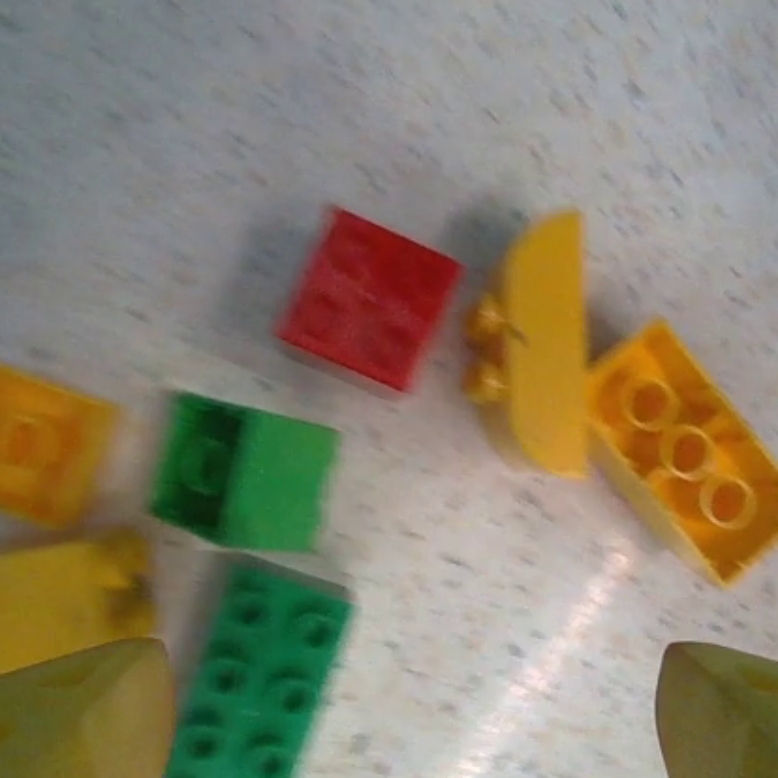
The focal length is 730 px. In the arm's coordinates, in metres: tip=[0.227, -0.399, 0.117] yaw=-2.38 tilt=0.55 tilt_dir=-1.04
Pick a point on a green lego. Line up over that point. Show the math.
Green lego: at (248, 705)
Spot straight below the gripper: (360, 564)
Offset right in the picture ~ -0.027 m
Offset up in the picture ~ -0.031 m
Picture right, in the arm's axes = (cos(yaw), sin(yaw)) = (cos(-2.38), sin(-2.38)) = (-0.724, -0.690)
Picture up, in the arm's axes = (-sin(yaw), cos(yaw)) = (0.690, -0.724)
Move = offset right * picture right + offset up * picture up = -0.027 * (-0.724, -0.690) + (-0.031) * (0.690, -0.724) = (-0.002, 0.041) m
Goal = tip + move = (0.227, -0.399) + (-0.002, 0.041) = (0.225, -0.358) m
Length of the move = sqrt((-0.002)**2 + 0.041**2) = 0.041 m
Lined up before the move (within 0.02 m)? 0.041 >= 0.02, so no
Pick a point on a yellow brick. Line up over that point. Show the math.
Yellow brick: at (19, 609)
Spot straight below the gripper: (360, 564)
Offset right in the picture ~ -0.074 m
Offset up in the picture ~ -0.005 m
Picture right, in the arm's axes = (cos(yaw), sin(yaw)) = (cos(-2.38), sin(-2.38)) = (-0.724, -0.690)
Picture up, in the arm's axes = (-sin(yaw), cos(yaw)) = (0.690, -0.724)
Move = offset right * picture right + offset up * picture up = -0.074 * (-0.724, -0.690) + (-0.005) * (0.690, -0.724) = (0.050, 0.055) m
Goal = tip + move = (0.227, -0.399) + (0.050, 0.055) = (0.277, -0.344) m
Length of the move = sqrt(0.050**2 + 0.055**2) = 0.074 m
Lined up before the move (within 0.02 m)? 0.074 >= 0.02, so no
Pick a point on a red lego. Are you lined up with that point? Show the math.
Red lego: at (374, 292)
Spot straight below the gripper: (360, 564)
Offset right in the picture ~ 0.000 m
Offset up in the picture ~ 0.064 m
Picture right, in the arm's axes = (cos(yaw), sin(yaw)) = (cos(-2.38), sin(-2.38)) = (-0.724, -0.690)
Picture up, in the arm's axes = (-sin(yaw), cos(yaw)) = (0.690, -0.724)
Move = offset right * picture right + offset up * picture up = 0.000 * (-0.724, -0.690) + 0.064 * (0.690, -0.724) = (0.044, -0.046) m
Goal = tip + move = (0.227, -0.399) + (0.044, -0.046) = (0.271, -0.445) m
Length of the move = sqrt(0.044**2 + (-0.046)**2) = 0.064 m
Lined up (within 0.02 m)? 0.064 >= 0.02, so no
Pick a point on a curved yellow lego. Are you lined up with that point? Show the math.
Curved yellow lego: at (525, 329)
Spot straight below the gripper: (360, 564)
Offset right in the picture ~ 0.035 m
Offset up in the picture ~ 0.057 m
Picture right, in the arm's axes = (cos(yaw), sin(yaw)) = (cos(-2.38), sin(-2.38)) = (-0.724, -0.690)
Picture up, in the arm's axes = (-sin(yaw), cos(yaw)) = (0.690, -0.724)
Move = offset right * picture right + offset up * picture up = 0.035 * (-0.724, -0.690) + 0.057 * (0.690, -0.724) = (0.014, -0.065) m
Goal = tip + move = (0.227, -0.399) + (0.014, -0.065) = (0.241, -0.464) m
Length of the move = sqrt(0.014**2 + (-0.065)**2) = 0.066 m
Lined up (within 0.02 m)? 0.066 >= 0.02, so no
